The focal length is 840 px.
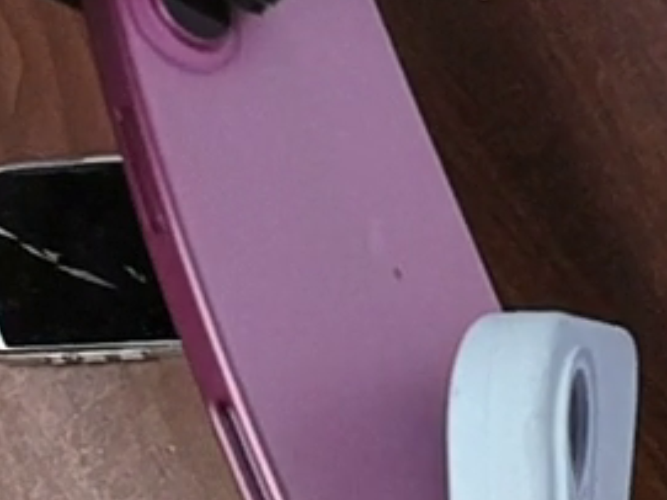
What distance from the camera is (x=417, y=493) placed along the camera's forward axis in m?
0.12

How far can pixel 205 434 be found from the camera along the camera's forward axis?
11.59 inches

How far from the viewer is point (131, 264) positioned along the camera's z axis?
30.3 cm

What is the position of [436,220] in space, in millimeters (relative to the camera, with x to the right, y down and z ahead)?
(18, -5, 147)

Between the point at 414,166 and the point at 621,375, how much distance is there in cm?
5.6

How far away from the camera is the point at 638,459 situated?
0.28m

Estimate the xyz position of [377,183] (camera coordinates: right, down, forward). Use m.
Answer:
(0.007, -0.011, 0.139)

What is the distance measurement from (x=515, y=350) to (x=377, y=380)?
31mm

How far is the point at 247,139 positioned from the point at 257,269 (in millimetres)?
21

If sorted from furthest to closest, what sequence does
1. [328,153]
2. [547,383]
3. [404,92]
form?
1. [404,92]
2. [328,153]
3. [547,383]

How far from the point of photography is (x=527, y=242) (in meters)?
0.31

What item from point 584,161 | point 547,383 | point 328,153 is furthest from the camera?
point 584,161

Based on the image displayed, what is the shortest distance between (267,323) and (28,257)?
0.731ft

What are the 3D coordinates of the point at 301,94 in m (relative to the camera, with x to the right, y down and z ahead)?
(-0.005, -0.025, 0.133)

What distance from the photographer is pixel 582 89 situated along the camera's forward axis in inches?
12.87

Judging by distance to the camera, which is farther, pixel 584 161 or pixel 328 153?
pixel 584 161

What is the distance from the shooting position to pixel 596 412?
10.4 cm

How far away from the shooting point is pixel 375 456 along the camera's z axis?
113 millimetres

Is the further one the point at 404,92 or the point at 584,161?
the point at 584,161

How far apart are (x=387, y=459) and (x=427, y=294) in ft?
0.11

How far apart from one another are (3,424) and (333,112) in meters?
0.22

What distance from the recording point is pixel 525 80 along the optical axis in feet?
1.08
